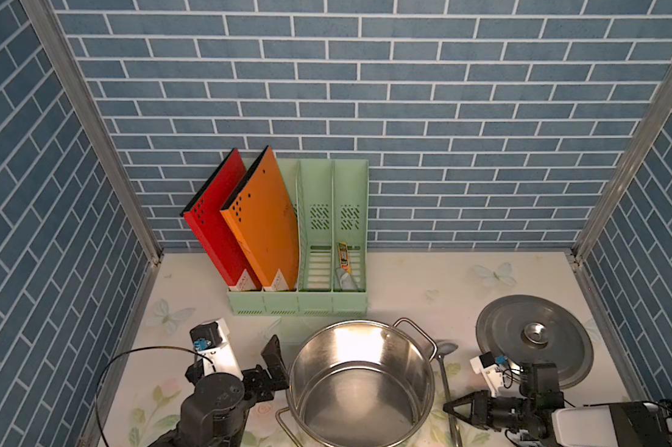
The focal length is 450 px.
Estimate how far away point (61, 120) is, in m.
0.88
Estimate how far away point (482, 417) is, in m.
0.81
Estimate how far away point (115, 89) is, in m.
0.92
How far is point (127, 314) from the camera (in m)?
1.14
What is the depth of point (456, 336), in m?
1.05
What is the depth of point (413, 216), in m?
1.18
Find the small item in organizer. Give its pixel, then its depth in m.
(347, 280), 1.147 m
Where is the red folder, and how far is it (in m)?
(204, 211), 0.906 m
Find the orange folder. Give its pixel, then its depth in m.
(261, 214), 0.909 m
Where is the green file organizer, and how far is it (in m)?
(332, 200), 1.125 m
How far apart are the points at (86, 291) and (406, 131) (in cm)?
77.2
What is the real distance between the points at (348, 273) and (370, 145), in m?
0.32
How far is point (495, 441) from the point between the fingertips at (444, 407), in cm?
12.1
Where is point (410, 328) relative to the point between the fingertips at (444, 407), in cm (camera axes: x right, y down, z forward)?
-7.5, -16.3, -4.6
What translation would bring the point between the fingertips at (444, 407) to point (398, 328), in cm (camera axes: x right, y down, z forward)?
-9.7, -16.3, -3.9
